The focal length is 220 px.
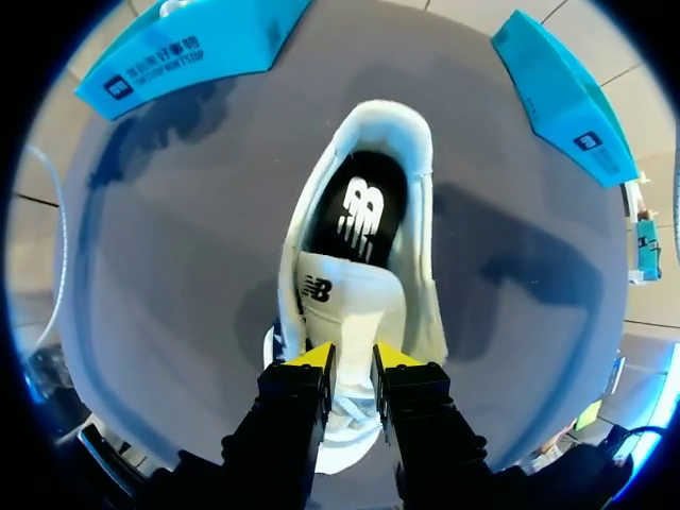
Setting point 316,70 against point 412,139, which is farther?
point 316,70

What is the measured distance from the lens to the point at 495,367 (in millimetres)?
215

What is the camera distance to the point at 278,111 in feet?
0.630

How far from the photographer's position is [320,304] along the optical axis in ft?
0.342

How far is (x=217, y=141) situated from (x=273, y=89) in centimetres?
8.9

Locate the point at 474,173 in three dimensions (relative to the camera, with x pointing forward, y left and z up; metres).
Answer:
(0.216, -0.136, 0.100)

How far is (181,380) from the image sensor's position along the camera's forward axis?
0.172 m

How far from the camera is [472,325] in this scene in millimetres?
211

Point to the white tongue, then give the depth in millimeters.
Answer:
(351, 303), 103 millimeters

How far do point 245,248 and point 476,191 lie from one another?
24.5 centimetres

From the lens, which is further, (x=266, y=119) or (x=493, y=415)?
(x=493, y=415)

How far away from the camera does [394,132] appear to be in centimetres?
9.3

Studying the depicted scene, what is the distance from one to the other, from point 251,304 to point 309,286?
11.2 cm

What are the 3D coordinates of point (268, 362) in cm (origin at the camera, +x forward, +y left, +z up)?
(17.7, 7.9, -9.2)

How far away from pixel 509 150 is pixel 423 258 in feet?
0.844

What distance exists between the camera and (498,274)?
0.216 metres

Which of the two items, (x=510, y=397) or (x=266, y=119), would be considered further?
(x=510, y=397)

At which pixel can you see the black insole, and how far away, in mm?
[356,208], 158 mm

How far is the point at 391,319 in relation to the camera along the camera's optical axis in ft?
0.342
